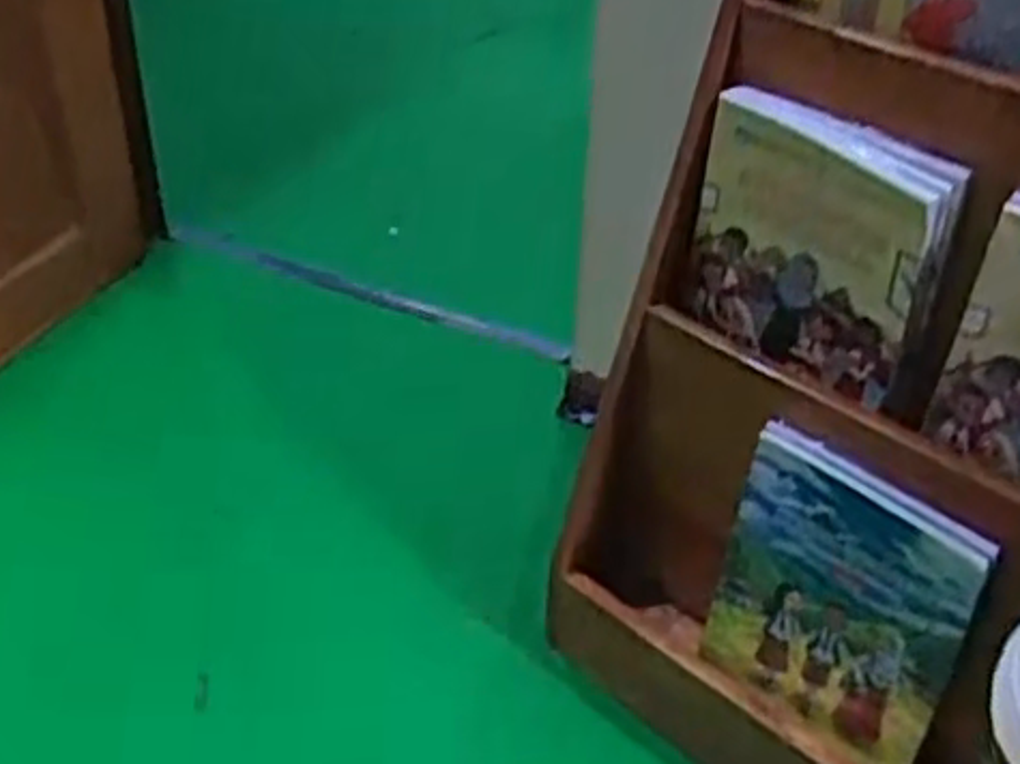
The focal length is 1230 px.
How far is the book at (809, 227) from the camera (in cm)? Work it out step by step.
Endpoints: (698, 208), (933, 290)
Physical size ~ 20.9 cm
Size in pixels = sqrt((933 - 698)**2 + (290 - 208)**2) = 249 px
Distance = focal length * physical size / size in pixels = 1230 * 20.9 / 249 = 103.2 cm
